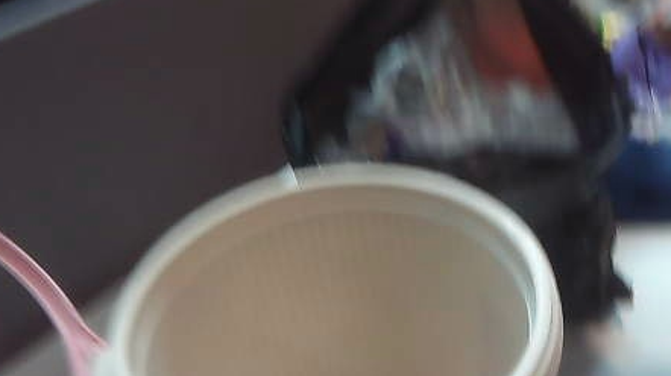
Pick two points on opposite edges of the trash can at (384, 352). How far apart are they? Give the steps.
Actual size ~ 23.8 cm
Edges: (110, 352), (560, 352)
Size in pixels = 560 - 110 = 450 px
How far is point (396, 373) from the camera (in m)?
0.547
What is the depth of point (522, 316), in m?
0.382
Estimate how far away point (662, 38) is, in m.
0.973
